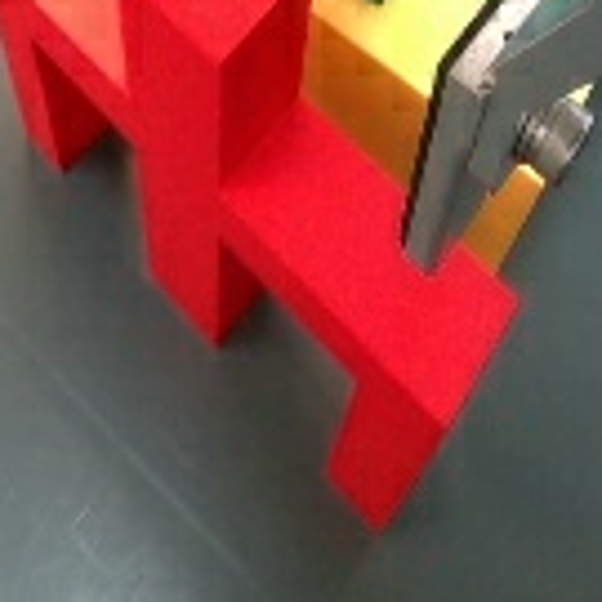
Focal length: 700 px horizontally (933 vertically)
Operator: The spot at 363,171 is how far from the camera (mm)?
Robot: 164 mm
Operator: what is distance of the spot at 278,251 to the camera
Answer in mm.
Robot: 155 mm
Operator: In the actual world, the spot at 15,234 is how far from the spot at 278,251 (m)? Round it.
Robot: 0.11 m
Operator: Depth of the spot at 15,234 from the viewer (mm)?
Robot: 223 mm
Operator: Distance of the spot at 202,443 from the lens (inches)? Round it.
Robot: 8 in
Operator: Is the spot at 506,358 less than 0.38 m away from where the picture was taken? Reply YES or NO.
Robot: YES
